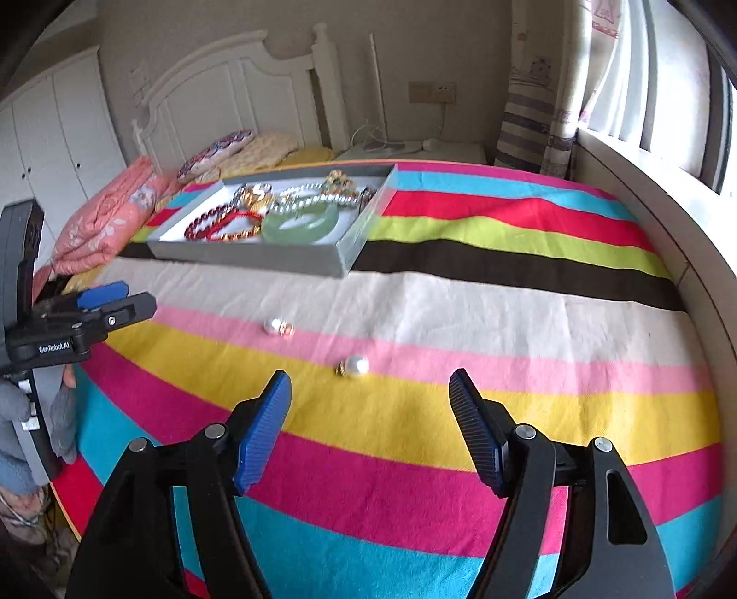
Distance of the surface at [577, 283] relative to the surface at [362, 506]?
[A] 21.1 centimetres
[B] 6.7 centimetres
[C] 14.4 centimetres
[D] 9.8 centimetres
[A]
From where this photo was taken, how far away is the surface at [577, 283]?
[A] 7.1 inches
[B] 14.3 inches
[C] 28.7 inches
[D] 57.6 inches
[A]
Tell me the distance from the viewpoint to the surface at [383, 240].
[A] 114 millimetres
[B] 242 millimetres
[B]
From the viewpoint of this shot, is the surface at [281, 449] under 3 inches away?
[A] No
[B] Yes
[A]
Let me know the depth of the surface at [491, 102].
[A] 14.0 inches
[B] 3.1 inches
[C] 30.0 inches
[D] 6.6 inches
[C]
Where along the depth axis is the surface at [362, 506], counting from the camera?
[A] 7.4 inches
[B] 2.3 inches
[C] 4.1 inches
[C]
